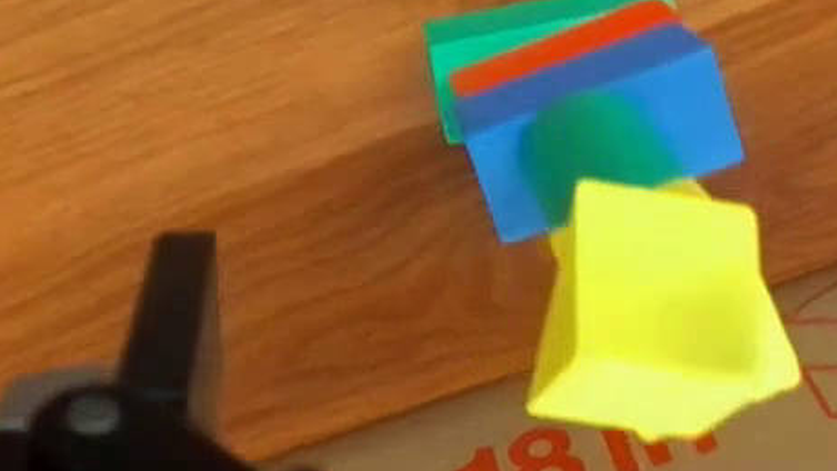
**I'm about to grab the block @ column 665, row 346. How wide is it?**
3.8 centimetres

